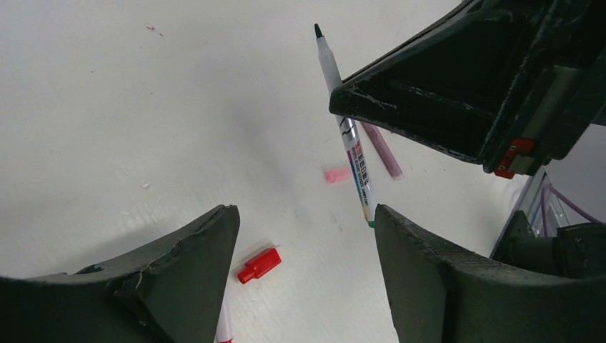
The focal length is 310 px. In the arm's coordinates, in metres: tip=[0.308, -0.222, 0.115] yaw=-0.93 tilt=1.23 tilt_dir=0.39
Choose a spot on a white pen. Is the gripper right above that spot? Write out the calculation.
White pen: at (348, 128)
Spot straight below the gripper: (227, 229)
Error right in the image ≈ 0.032 m
Error up in the image ≈ 0.051 m
Image right, in the arm's axes = (cos(yaw), sin(yaw)) = (cos(-0.93), sin(-0.93)) = (0.598, -0.802)
Image up, in the arm's axes = (-sin(yaw), cos(yaw)) = (0.802, 0.598)
Move = error right · image right + error up · image up = 0.032 · (0.598, -0.802) + 0.051 · (0.802, 0.598) = (0.060, 0.005) m
New position = tip + move = (0.308, -0.222) + (0.060, 0.005) = (0.368, -0.217) m
Distance to move = √(0.060² + 0.005²) = 0.060 m
Lined up (within 0.02 m)? 0.060 ≥ 0.02, so no
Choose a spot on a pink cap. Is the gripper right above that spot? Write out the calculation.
Pink cap: at (335, 175)
Spot straight below the gripper: (227, 229)
Error right in the image ≈ 0.106 m
Error up in the image ≈ 0.058 m
Image right, in the arm's axes = (cos(yaw), sin(yaw)) = (cos(-0.93), sin(-0.93)) = (0.598, -0.802)
Image up, in the arm's axes = (-sin(yaw), cos(yaw)) = (0.802, 0.598)
Move = error right · image right + error up · image up = 0.106 · (0.598, -0.802) + 0.058 · (0.802, 0.598) = (0.110, -0.050) m
New position = tip + move = (0.308, -0.222) + (0.110, -0.050) = (0.418, -0.272) m
Distance to move = √(0.110² + (-0.050)²) = 0.121 m
Lined up (within 0.02 m)? 0.121 ≥ 0.02, so no
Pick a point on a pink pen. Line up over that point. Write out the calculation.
Pink pen: at (381, 151)
Spot straight below the gripper: (227, 229)
Error right in the image ≈ 0.172 m
Error up in the image ≈ 0.095 m
Image right, in the arm's axes = (cos(yaw), sin(yaw)) = (cos(-0.93), sin(-0.93)) = (0.598, -0.802)
Image up, in the arm's axes = (-sin(yaw), cos(yaw)) = (0.802, 0.598)
Move = error right · image right + error up · image up = 0.172 · (0.598, -0.802) + 0.095 · (0.802, 0.598) = (0.179, -0.081) m
New position = tip + move = (0.308, -0.222) + (0.179, -0.081) = (0.487, -0.303) m
Distance to move = √(0.179² + (-0.081)²) = 0.196 m
Lined up already (within 0.02 m)? 0.196 ≥ 0.02, so no
